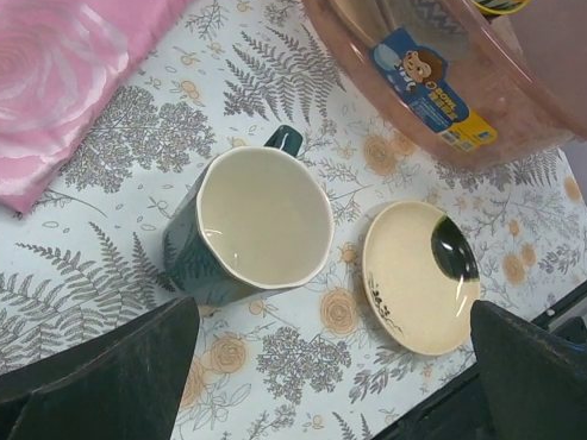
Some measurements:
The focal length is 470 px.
Give me the side offset to the pale plate at pixel (422, 303), measured from the fingertips. In centimetres, please.
Answer: 8.3 cm to the right
Distance from the jaw tips to the pale plate at pixel (422, 303) along the approach axis (centimetres)?
Answer: approx. 17.2 cm
